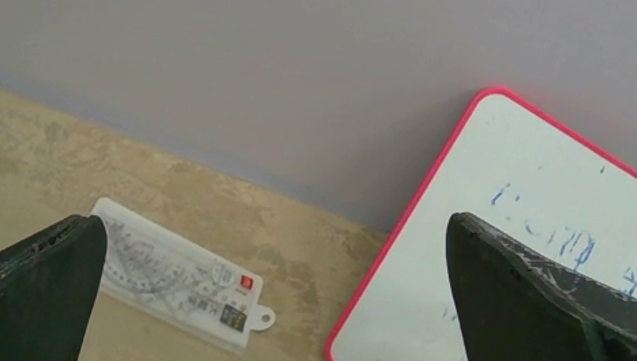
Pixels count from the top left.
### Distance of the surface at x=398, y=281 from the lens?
Around 0.542 m.

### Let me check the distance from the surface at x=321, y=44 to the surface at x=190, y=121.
I'd say 0.163 m.

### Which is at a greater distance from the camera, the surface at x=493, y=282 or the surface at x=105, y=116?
That would be the surface at x=105, y=116.

